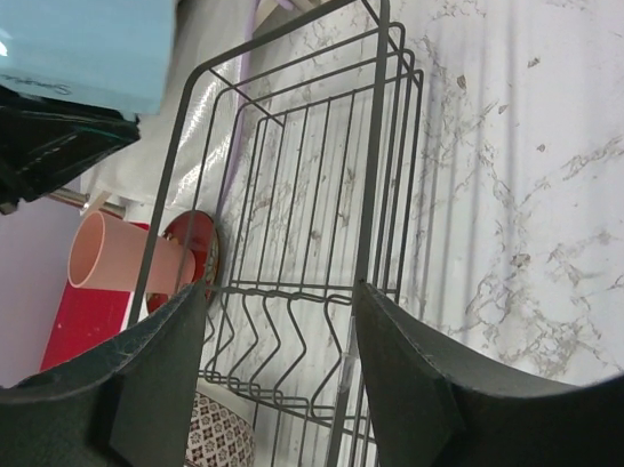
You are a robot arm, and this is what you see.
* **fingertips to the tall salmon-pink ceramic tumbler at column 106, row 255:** 36.7 centimeters
